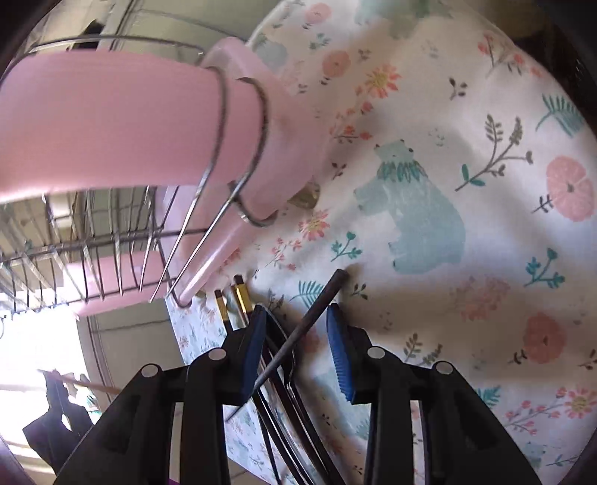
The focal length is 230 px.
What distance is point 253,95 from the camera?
0.268 feet

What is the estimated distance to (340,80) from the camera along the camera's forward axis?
0.099 meters

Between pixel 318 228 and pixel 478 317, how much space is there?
0.092 metres

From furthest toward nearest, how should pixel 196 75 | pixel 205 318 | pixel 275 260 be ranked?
pixel 205 318, pixel 275 260, pixel 196 75

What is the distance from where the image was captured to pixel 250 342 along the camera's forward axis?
0.089 meters

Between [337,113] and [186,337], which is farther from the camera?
[186,337]

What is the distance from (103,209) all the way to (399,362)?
3.621 ft

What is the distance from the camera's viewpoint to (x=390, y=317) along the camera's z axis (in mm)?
98

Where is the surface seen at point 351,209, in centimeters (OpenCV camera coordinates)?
(2.7, -2.2, 11.0)

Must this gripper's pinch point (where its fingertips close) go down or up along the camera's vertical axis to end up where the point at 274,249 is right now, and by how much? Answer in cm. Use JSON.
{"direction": "up", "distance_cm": 4.0}

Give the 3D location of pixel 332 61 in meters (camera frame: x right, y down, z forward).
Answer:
(0.021, -0.114, 0.100)

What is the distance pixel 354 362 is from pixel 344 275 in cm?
4.8

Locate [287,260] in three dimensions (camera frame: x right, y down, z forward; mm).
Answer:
(-6, 4, 143)

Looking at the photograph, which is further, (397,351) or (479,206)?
(397,351)

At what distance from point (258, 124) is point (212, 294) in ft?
0.608

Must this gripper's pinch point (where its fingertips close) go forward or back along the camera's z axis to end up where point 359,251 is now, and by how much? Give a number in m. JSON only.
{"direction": "back", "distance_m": 0.020}

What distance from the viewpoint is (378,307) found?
0.336 ft

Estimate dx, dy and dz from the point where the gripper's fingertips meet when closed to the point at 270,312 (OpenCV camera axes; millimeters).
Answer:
(-19, 3, 26)

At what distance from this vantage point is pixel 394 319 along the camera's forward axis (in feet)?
0.316

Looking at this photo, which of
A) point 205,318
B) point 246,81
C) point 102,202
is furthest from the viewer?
point 102,202

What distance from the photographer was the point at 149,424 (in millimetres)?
43

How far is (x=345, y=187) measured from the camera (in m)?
0.112

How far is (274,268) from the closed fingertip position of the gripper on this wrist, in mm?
39

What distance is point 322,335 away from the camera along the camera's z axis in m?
0.129

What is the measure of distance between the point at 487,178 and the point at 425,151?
1.16 inches

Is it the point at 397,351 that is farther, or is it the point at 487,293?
the point at 397,351

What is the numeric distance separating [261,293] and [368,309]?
0.280 feet
